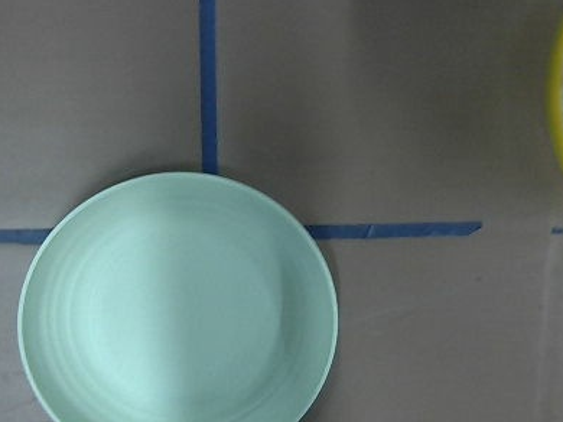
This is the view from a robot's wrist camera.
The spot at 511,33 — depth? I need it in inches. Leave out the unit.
17.9
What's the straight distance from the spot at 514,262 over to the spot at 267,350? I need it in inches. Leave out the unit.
7.3
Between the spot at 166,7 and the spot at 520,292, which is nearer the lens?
spot at 166,7
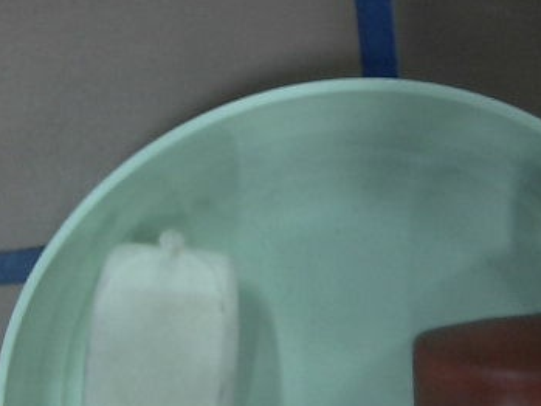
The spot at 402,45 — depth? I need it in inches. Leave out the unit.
8.0
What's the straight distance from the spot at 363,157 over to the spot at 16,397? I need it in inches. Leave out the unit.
4.6
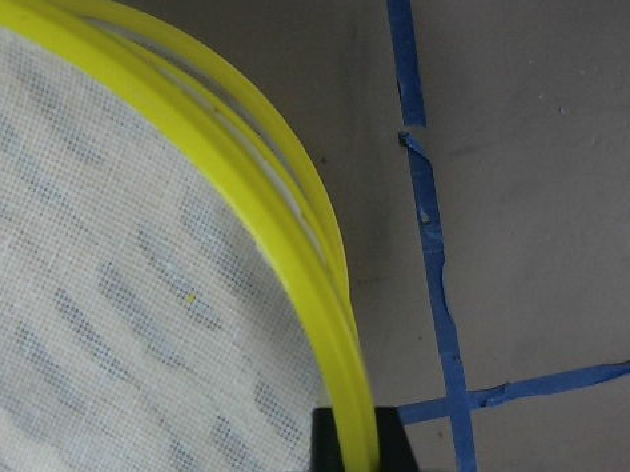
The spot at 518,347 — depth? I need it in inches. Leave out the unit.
11.8
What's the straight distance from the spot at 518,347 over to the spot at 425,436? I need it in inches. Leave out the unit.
2.5
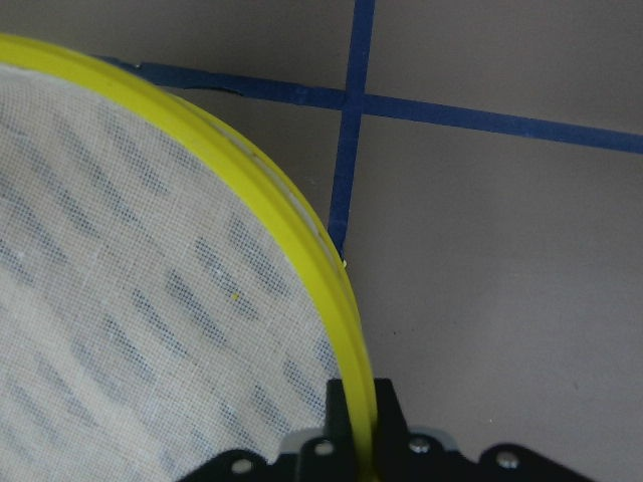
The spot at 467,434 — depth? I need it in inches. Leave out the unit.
10.6
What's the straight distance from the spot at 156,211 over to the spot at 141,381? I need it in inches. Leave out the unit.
2.5
